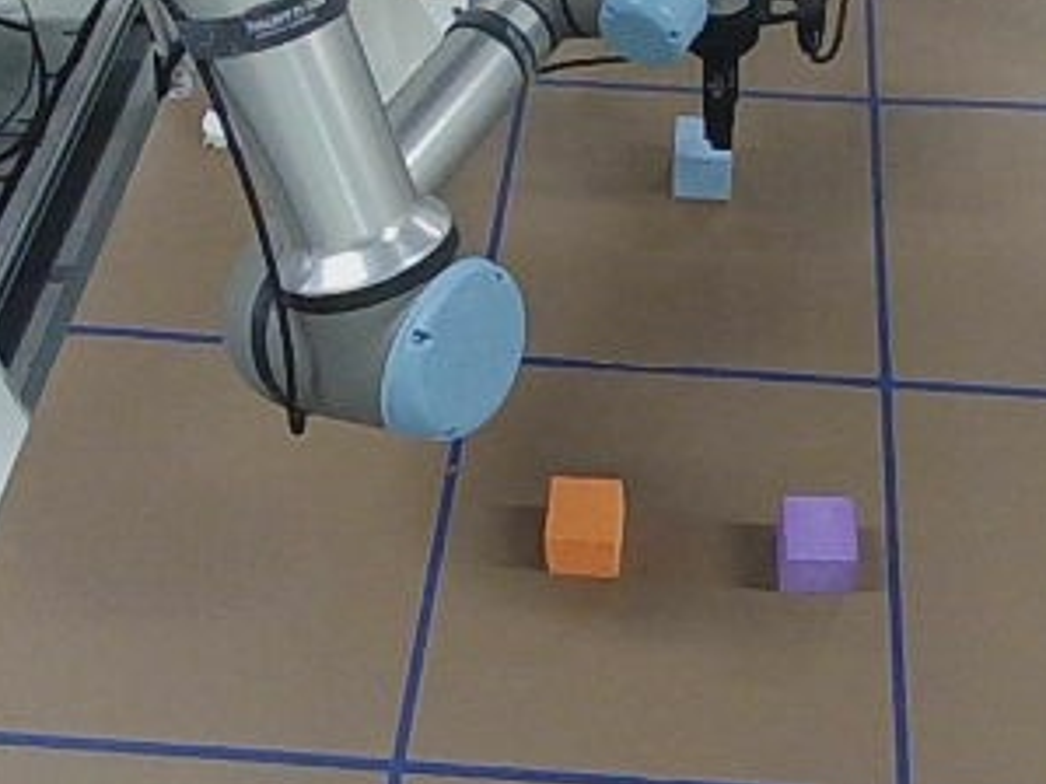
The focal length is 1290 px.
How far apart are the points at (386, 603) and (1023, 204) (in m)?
0.777
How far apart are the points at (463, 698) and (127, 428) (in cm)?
42.0
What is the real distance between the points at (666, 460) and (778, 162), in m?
0.402
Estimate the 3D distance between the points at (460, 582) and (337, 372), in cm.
36.1
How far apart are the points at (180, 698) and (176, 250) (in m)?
0.493
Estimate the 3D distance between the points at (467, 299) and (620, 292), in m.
0.522
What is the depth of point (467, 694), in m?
1.054
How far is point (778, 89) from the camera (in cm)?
146.4
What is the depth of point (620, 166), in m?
1.398
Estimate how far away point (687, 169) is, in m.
1.342
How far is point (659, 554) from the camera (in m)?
1.123
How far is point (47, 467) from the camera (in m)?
1.175
